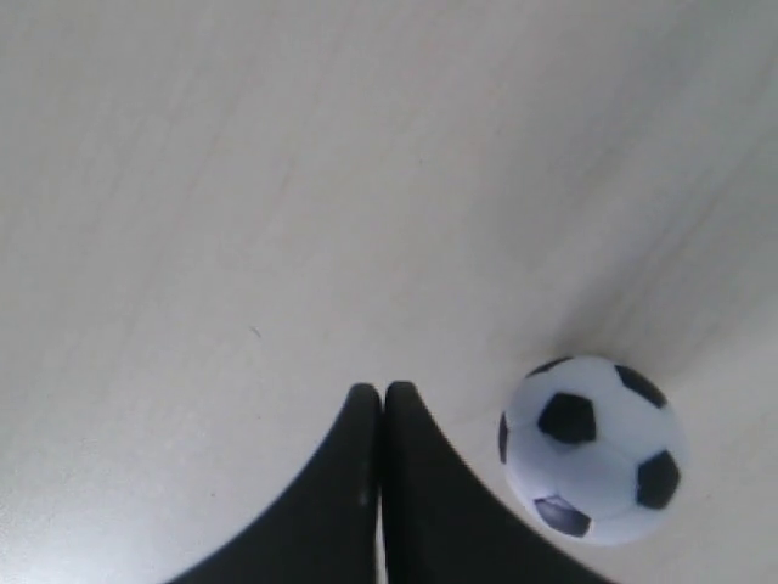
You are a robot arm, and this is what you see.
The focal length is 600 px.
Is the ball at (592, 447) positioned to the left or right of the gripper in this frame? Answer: right
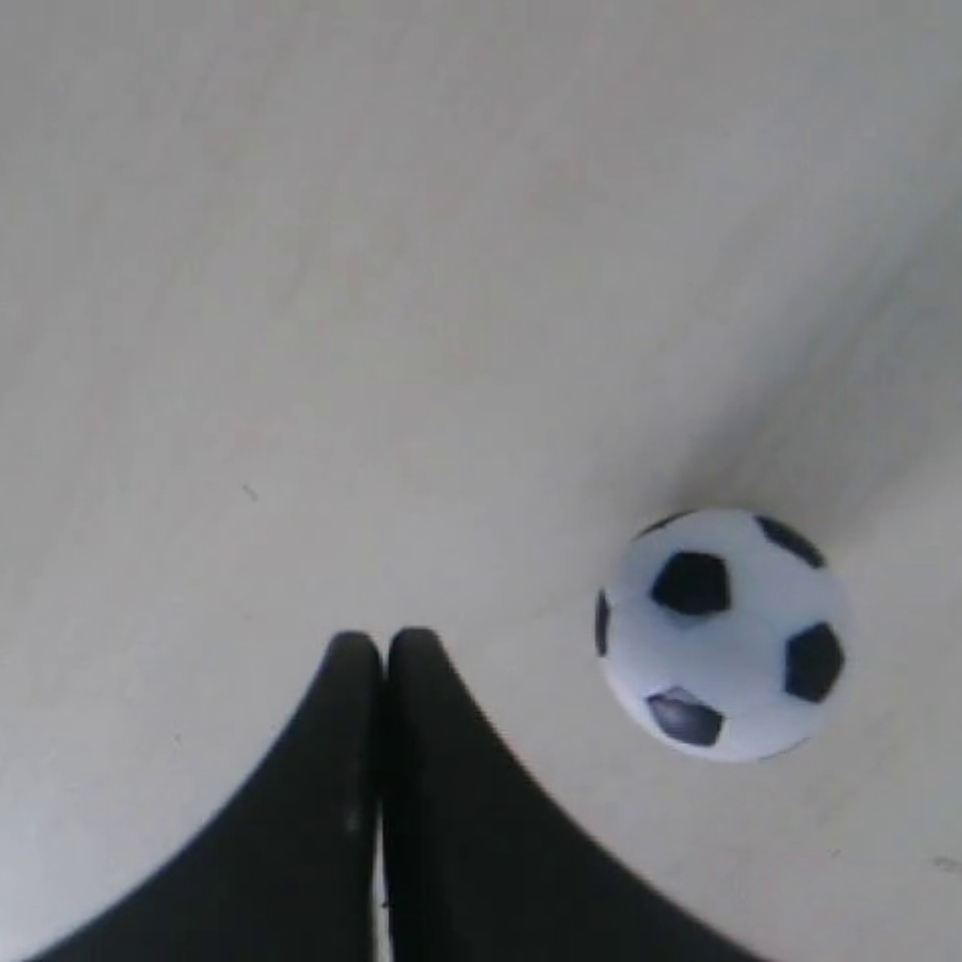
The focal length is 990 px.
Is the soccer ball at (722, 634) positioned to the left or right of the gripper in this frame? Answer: right
